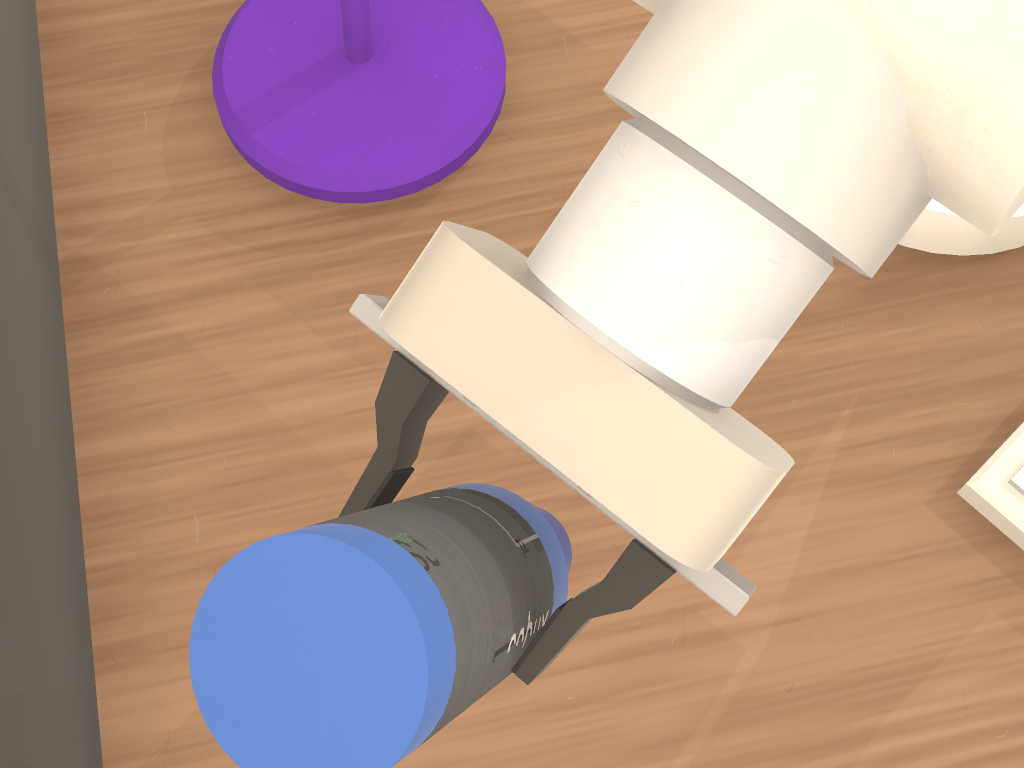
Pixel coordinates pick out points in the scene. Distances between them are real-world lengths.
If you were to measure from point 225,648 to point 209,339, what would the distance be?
231mm

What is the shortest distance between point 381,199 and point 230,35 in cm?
9.3

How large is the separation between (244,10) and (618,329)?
0.989ft

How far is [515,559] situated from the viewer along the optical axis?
0.296m

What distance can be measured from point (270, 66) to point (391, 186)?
0.236 feet

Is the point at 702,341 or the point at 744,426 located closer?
the point at 702,341

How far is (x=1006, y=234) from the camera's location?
1.506 ft

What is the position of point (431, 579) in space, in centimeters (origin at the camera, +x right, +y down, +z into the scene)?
(-1.6, 3.9, 25.0)

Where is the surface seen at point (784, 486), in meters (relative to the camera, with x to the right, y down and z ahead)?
(0.096, 0.036, 0.439)

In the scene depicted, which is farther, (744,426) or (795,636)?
(795,636)

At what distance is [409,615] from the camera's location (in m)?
0.235

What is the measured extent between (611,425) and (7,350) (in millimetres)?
216

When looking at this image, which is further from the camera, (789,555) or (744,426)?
(789,555)

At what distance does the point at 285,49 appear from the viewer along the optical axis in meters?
0.492

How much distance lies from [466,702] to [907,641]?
0.207 metres

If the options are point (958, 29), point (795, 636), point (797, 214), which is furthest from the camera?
point (795, 636)

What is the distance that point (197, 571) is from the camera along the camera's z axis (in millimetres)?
426

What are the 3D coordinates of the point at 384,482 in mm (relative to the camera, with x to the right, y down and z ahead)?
(-32, 24, 308)

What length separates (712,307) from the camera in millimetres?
265

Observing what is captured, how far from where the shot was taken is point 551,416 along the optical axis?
275 millimetres

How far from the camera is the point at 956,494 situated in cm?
43.8

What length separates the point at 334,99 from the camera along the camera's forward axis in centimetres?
48.3

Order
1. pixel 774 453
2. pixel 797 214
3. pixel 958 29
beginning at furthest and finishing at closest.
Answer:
pixel 774 453 > pixel 797 214 > pixel 958 29
